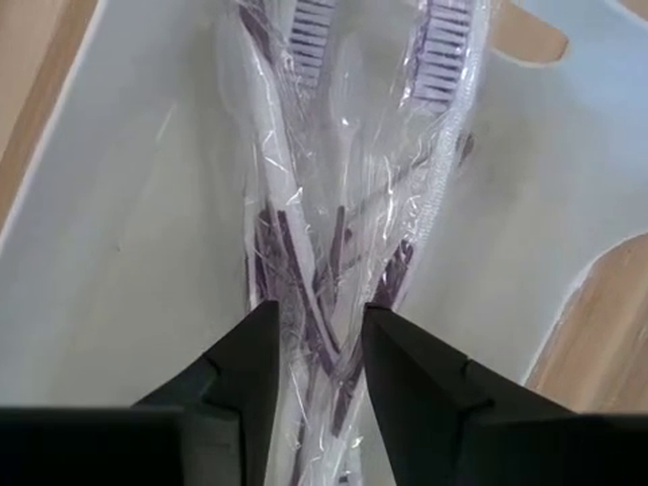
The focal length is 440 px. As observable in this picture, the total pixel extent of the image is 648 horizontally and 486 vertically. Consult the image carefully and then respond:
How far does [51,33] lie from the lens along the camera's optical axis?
14.0 cm

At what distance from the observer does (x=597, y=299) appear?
20.4cm

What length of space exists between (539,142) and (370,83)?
0.083 metres

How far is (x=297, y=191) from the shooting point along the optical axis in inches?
5.29

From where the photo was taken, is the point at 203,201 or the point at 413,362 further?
the point at 203,201

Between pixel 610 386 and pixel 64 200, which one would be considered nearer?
pixel 64 200

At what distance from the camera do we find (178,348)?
163 mm

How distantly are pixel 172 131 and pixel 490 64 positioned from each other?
0.414ft

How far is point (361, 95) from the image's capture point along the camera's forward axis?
147 mm

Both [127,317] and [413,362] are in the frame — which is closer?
[413,362]

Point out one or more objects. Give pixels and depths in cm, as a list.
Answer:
- white tray (105,231): 15.2 cm
- brush heads (309,27): 13.9 cm

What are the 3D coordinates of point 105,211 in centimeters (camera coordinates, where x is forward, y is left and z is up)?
(15.1, 7.9, 1.2)

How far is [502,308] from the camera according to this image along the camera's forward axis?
194mm

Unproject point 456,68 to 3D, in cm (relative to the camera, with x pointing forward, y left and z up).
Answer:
(15.8, -4.6, 6.1)

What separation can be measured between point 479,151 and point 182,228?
0.121 meters

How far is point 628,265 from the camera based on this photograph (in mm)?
205

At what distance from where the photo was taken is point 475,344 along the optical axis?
193 mm
